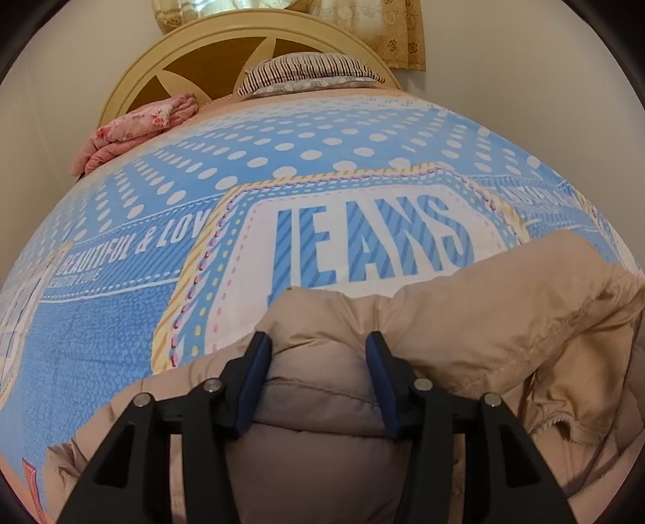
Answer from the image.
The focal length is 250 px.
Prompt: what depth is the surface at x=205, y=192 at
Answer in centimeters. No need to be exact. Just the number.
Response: 28

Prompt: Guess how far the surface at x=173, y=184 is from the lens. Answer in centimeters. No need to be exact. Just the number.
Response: 31

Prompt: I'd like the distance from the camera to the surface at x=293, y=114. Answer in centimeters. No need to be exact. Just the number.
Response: 51

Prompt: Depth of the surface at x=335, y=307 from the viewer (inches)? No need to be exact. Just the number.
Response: 5

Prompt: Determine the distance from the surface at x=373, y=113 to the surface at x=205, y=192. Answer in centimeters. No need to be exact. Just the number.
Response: 44

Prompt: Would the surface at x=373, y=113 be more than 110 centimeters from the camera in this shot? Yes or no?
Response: No

